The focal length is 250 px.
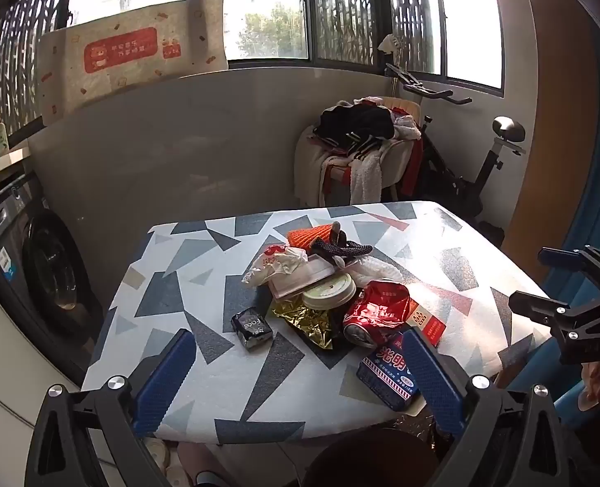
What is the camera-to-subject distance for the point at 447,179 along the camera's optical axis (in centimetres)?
118.9

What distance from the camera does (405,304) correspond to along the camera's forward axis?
1.049ft

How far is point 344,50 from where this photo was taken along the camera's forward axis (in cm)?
144.2

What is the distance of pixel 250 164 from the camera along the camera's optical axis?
132.2 centimetres

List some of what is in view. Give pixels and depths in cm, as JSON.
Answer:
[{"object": "crumpled white bag", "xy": [277, 263], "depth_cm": 42.3}, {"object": "dotted sock", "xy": [334, 250], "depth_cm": 41.2}, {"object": "crushed red can", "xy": [375, 312], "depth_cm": 33.7}, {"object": "exercise bike", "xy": [481, 179], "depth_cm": 113.2}, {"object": "patterned table", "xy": [199, 246], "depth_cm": 60.3}, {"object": "lidded cup", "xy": [329, 292], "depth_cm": 37.7}]

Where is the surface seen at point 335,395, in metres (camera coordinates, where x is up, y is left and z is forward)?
(-0.203, -0.048, 0.293)

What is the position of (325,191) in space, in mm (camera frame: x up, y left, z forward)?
(279, -136, 1336)

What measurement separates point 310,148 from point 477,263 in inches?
41.28

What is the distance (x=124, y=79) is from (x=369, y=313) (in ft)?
4.40

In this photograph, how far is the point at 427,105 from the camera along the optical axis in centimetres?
145.7

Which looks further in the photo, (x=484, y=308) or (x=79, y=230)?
(x=79, y=230)

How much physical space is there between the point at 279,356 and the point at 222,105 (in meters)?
1.16

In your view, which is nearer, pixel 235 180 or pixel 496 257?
pixel 496 257

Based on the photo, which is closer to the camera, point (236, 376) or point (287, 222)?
point (236, 376)

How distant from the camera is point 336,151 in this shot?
1.26 m

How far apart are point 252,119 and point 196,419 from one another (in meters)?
1.29

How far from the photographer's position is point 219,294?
1.523ft

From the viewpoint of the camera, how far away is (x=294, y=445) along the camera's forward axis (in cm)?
58.2
